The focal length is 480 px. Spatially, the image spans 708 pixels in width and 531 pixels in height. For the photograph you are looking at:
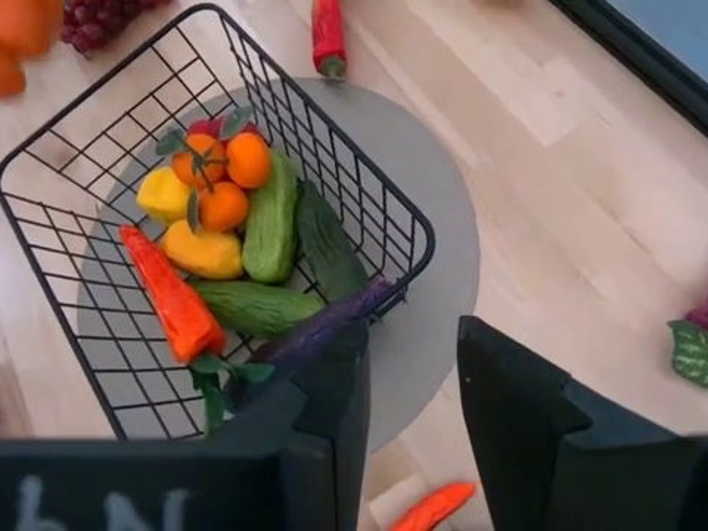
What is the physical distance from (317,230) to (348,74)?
180 millimetres

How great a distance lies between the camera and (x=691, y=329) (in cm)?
31.6

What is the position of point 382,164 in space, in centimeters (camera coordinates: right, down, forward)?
(2.6, -9.2, 43.4)

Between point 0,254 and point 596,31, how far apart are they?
62.9cm

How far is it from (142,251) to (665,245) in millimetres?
414

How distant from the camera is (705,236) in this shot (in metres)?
0.36

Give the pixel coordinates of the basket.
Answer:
(373, 192)

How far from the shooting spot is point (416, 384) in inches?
14.62

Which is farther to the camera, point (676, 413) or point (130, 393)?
point (130, 393)

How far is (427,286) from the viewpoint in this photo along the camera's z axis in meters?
0.39

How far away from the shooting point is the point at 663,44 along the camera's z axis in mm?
392

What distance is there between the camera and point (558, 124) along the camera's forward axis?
1.341 feet

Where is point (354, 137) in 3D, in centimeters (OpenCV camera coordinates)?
(0.1, -12.0, 44.9)

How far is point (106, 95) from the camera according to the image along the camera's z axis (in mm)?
539

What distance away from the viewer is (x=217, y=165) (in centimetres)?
38.1

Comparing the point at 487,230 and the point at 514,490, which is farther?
the point at 487,230

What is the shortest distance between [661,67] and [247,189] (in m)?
0.36

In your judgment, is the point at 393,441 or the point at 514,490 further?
the point at 393,441
